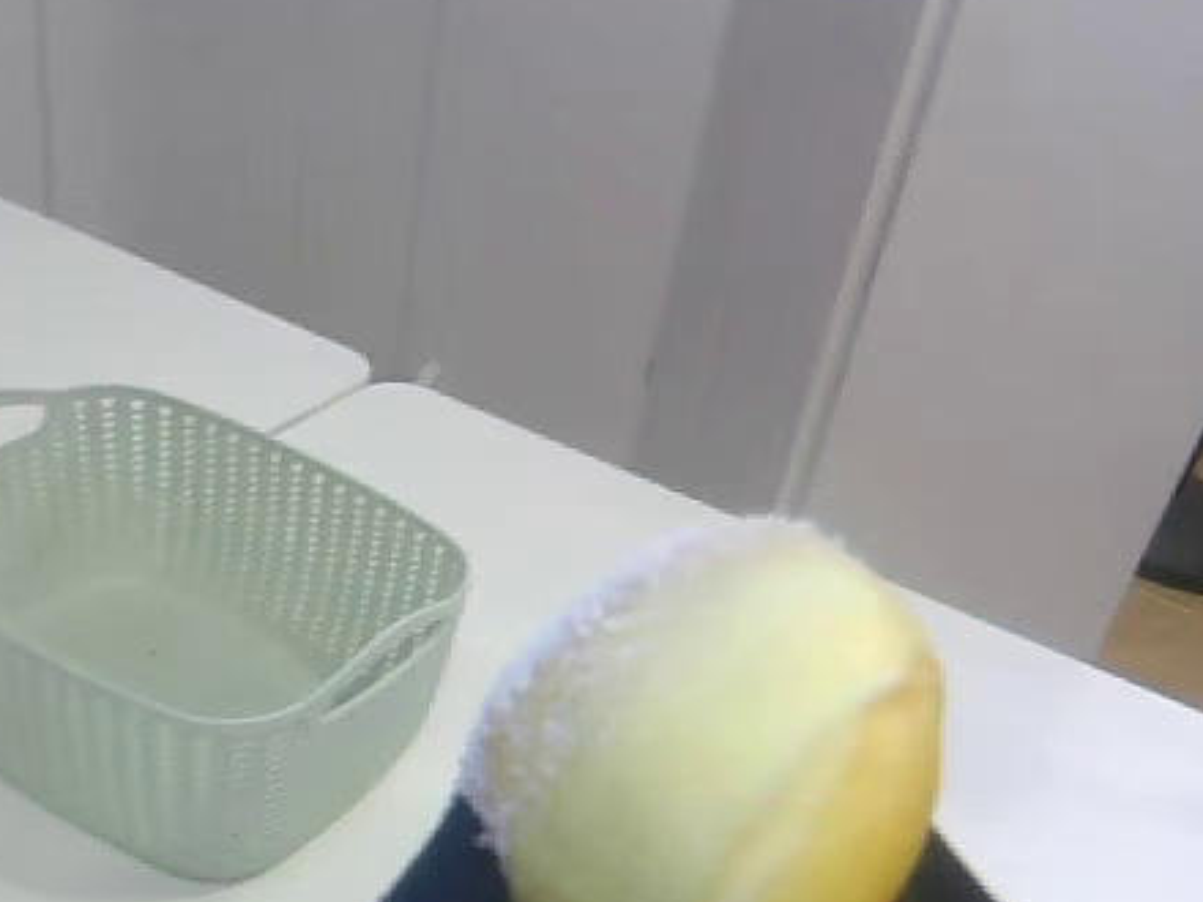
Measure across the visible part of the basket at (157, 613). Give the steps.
Real span: about 17.4 cm
Opposite edges: (35, 800), (219, 419)
Span in the image = sqrt((219 - 35)^2 + (800 - 419)^2) = 423 px
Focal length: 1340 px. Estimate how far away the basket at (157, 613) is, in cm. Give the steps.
Distance = focal length * real span / span in the image = 1340 * 17.4 / 423 = 55.1 cm
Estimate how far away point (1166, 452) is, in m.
1.461
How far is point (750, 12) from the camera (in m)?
1.535
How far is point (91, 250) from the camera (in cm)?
88.5
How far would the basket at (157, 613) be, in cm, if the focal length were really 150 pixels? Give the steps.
Distance = focal length * real span / span in the image = 150 * 17.4 / 423 = 6.2 cm
